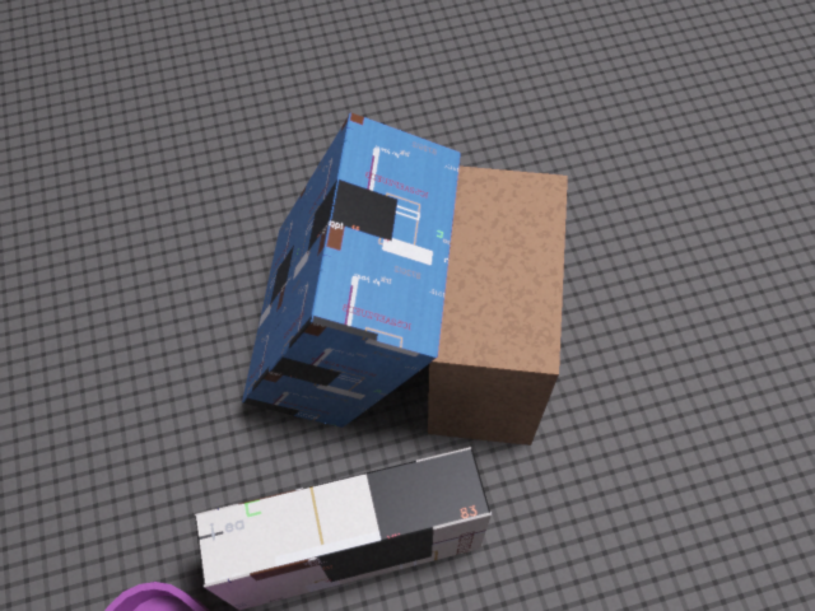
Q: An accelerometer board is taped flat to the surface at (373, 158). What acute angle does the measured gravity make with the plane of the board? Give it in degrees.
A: 66
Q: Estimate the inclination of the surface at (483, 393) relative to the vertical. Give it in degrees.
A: 0
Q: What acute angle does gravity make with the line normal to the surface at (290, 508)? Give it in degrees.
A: 0
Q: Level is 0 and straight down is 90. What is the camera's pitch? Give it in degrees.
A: 64
